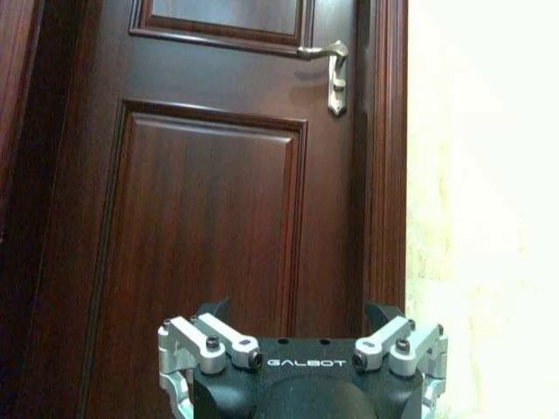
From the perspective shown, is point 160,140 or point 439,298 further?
point 160,140

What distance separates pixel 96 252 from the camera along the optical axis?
0.63 m

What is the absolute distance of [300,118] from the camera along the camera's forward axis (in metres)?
0.70

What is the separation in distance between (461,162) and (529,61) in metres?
0.25

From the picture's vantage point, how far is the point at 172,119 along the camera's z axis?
68.0 cm

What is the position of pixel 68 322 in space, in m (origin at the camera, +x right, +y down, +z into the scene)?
(-0.467, 0.180, 0.611)

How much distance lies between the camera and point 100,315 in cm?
61.9

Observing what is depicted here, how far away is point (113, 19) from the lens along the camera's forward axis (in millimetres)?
700

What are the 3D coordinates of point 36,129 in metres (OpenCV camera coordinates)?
(-0.514, -0.128, 0.587)

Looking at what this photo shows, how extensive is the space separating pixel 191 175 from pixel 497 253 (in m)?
0.67

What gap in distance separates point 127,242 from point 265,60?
0.46m

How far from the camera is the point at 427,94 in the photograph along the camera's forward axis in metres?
0.62

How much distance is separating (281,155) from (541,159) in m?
0.56

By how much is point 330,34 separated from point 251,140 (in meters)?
0.29

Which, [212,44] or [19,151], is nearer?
[19,151]

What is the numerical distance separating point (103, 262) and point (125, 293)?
73 millimetres

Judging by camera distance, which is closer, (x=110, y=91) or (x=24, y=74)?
(x=24, y=74)

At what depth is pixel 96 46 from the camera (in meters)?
0.69

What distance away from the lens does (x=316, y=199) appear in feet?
2.21

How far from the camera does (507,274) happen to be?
22.39 inches

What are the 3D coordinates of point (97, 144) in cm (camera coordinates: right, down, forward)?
(-43.6, -11.8, 66.0)
